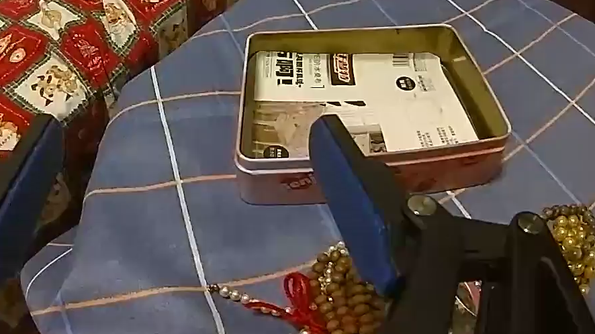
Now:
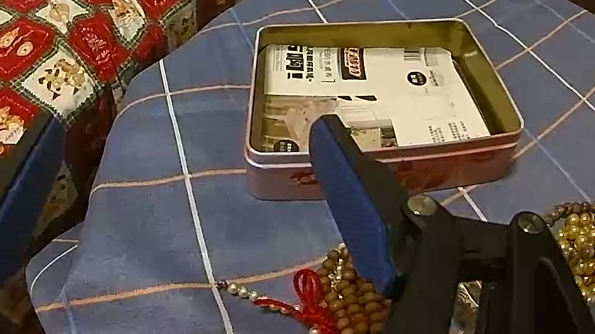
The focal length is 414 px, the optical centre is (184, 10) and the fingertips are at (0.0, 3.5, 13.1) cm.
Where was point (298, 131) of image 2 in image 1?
[288, 137]
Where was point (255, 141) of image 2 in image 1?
[245, 146]
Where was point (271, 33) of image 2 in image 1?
[261, 40]
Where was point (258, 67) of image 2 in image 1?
[248, 73]
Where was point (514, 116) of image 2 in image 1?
[502, 120]
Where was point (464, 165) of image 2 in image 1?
[452, 170]
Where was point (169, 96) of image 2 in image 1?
[161, 103]
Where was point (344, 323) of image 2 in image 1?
[333, 325]
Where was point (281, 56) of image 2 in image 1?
[271, 62]
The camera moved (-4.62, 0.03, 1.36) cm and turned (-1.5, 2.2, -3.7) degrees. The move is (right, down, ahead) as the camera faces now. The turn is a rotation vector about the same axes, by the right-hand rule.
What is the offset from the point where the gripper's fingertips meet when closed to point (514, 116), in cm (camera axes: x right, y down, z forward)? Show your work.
In image 1: (502, 120)
Lens distortion: too large to triangulate
Depth by eye ≈ 21.3 cm
Right of the camera ≈ 23.0 cm
Down from the camera ≈ 7.4 cm
Offset = (right, down, depth) − fingertips = (23.0, 7.4, 21.3) − (0.0, 3.5, 13.1) = (23.0, 3.9, 8.2) cm
Between the fingers? no
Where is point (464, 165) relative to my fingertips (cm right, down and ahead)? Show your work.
In image 1: (452, 170)
Lens distortion: too large to triangulate
Depth by eye ≈ 21.5 cm
Right of the camera ≈ 18.7 cm
Down from the camera ≈ 10.4 cm
Offset = (right, down, depth) − fingertips = (18.7, 10.4, 21.5) − (0.0, 3.5, 13.1) = (18.7, 6.9, 8.4) cm
Between the fingers? no
